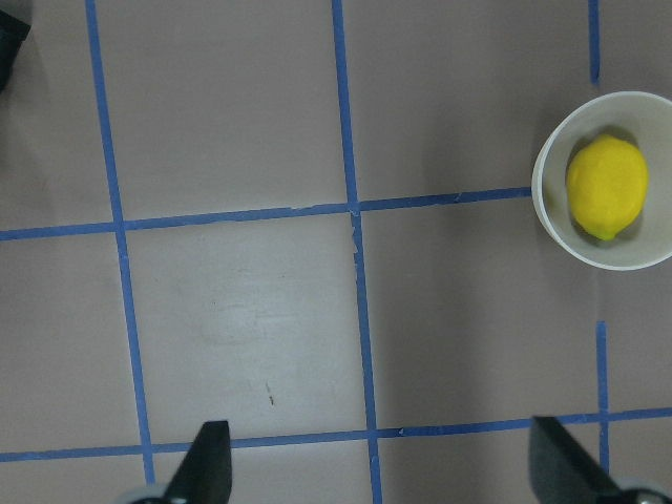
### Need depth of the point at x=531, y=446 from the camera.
about 144 mm

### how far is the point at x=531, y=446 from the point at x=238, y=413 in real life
about 418 mm

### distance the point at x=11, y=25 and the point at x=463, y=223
about 469 mm

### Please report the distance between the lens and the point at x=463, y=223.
about 485 mm

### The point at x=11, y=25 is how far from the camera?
about 450 mm

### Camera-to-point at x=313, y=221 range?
about 487 mm

